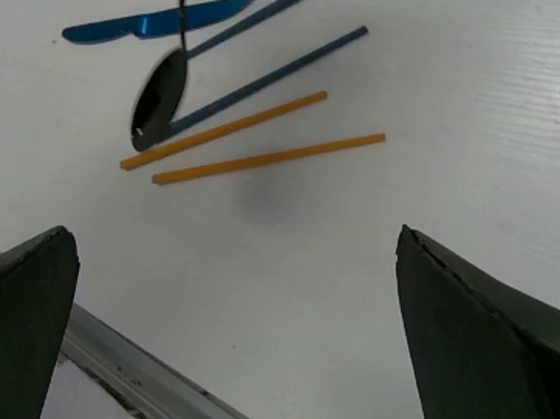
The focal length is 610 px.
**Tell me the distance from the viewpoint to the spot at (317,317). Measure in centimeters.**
Around 37.1 centimeters

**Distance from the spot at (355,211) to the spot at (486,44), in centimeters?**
Around 11.9 centimeters

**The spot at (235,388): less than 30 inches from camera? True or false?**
True

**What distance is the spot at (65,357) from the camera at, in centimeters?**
Around 50.1 centimeters

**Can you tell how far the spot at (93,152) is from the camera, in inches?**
Around 20.0 inches

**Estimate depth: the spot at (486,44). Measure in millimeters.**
Around 326 millimeters

